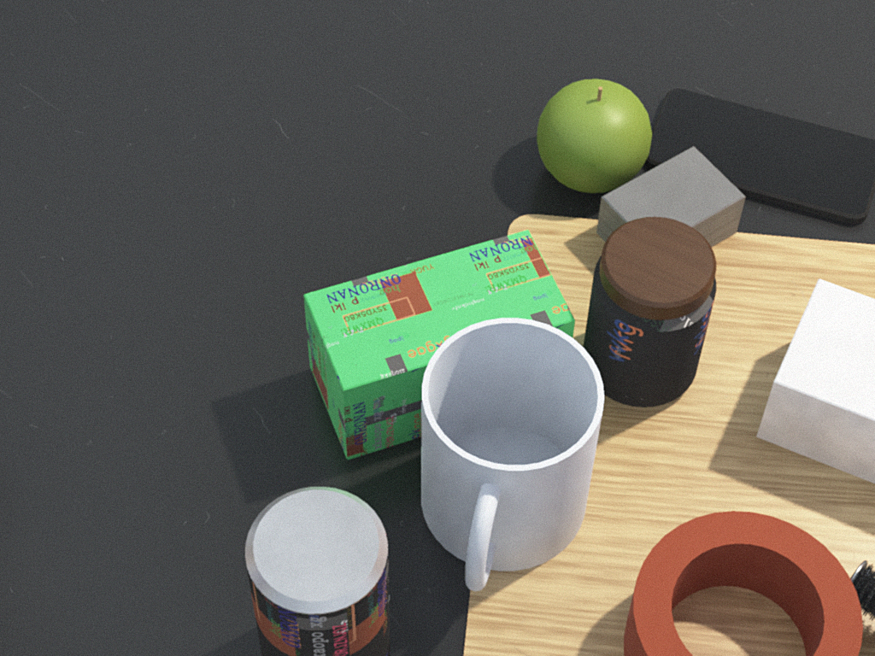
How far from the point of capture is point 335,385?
2.984 feet

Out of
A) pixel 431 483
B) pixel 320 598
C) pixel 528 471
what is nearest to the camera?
pixel 320 598

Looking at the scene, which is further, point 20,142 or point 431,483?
point 20,142

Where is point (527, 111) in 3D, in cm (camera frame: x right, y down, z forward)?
(5.9, -14.1, 110.3)

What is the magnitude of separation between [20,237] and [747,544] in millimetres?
477

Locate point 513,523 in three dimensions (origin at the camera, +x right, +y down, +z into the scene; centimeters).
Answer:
(3.9, 10.0, 86.6)

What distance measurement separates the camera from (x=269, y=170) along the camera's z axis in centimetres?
107.1

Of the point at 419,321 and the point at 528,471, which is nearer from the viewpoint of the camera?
the point at 528,471

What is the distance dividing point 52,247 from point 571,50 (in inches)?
14.41

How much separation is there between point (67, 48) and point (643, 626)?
1.850 feet

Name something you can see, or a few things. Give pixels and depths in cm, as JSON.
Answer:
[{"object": "jar", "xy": [650, 310], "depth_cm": 89.2}, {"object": "mug", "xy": [510, 420], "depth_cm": 95.0}]

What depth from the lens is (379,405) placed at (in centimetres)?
91.4

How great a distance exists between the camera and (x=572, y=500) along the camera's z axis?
0.874m

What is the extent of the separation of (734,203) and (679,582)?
25.6cm

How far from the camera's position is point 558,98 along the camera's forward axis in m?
1.033

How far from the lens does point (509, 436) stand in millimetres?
954

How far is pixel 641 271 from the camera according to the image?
90.1 centimetres

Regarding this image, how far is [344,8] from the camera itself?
1155 millimetres
